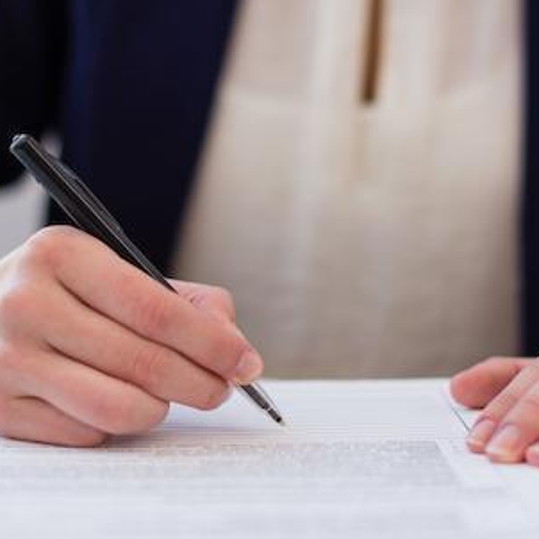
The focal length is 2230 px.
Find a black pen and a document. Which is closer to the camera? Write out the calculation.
Black pen: pixel (100, 227), depth ≈ 73.7 cm
Document: pixel (209, 523), depth ≈ 60.9 cm
Depths: 60.9 < 73.7
Answer: document
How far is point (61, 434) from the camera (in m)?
0.711
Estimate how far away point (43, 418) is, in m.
0.714
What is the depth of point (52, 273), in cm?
72.8
